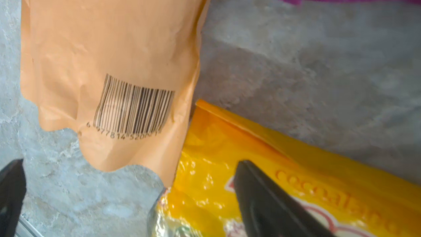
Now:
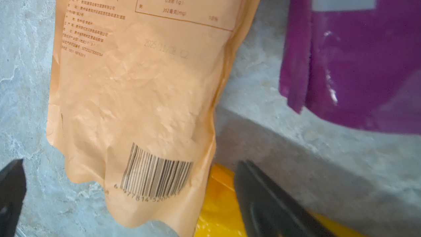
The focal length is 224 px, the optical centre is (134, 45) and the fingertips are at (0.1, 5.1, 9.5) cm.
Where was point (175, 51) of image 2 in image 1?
out of view
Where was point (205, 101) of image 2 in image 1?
[187, 14]
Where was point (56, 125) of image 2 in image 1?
[30, 76]
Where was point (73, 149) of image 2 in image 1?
[42, 91]
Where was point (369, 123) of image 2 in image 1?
out of view
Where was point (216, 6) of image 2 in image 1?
out of view
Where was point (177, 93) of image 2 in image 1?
[155, 8]
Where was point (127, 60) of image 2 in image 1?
out of view
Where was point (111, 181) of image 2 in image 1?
[83, 120]
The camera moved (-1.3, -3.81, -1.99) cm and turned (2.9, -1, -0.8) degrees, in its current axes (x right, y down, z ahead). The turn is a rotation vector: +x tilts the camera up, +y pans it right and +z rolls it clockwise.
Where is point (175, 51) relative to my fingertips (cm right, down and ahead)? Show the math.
Match in image 1: out of view, so can't triangulate
Depth by eye ~ 13.5 cm
Right of the camera = (x - centre x) * depth / focal length = (175 - 134) * 13.5 / 224 = 2.5 cm
Down from the camera = (y - centre y) * depth / focal length = (51 - 45) * 13.5 / 224 = 0.4 cm
Offset = (right, down, depth) - fingertips = (2.5, 0.4, 13.5) - (0.1, 5.1, 9.5) = (2.4, -4.7, 4.0) cm
Between the fingers? no
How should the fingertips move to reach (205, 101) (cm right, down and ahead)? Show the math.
Match in image 1: (187, 14)
Lens distortion: small
Corrected for the turn = (187, 14) rotated by (-2.9, 1, 0.8) degrees = (191, 26)
Parallax in y = 26 - 101 = -75 px
Pixels from centre = 26 - 45 = -19 px
Depth = (focal length * move down - pixels from centre * move ahead) / parallax = (224 * (-3.81) - (-19) * (-1.99)) / (-75) = (-853.44 - 37.81) / (-75) = -891.25 / (-75) = 11.9 cm
Right of the camera ~ 3.8 cm
Down from the camera ~ 2.8 cm
Offset = (right, down, depth) - fingertips = (3.8, 2.8, 11.9) - (0.1, 5.1, 9.5) = (3.7, -2.3, 2.4) cm
Between the fingers? no
